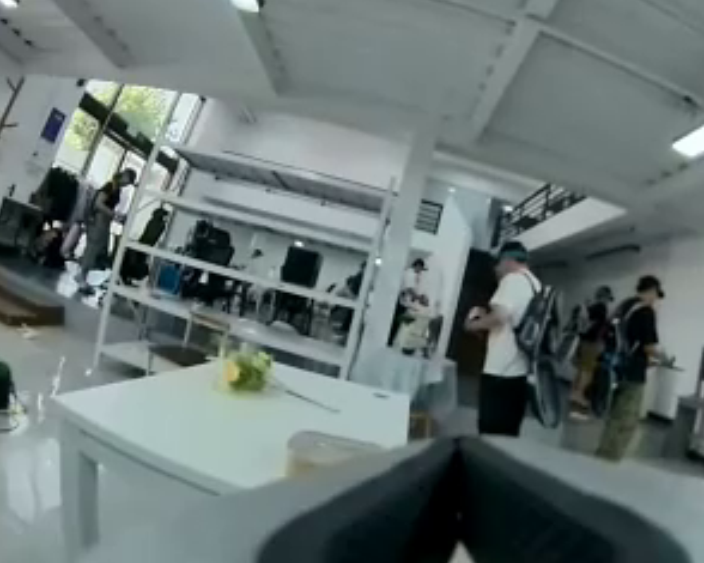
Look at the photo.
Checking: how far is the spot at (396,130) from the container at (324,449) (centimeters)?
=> ~313.7 centimeters
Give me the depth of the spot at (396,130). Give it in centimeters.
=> ~318.6 centimeters
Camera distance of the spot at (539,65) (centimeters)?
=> ~202.4 centimeters
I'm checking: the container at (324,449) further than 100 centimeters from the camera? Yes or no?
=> No
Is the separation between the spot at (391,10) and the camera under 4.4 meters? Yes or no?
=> Yes
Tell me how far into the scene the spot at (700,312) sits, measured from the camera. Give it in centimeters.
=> ~308.8 centimeters
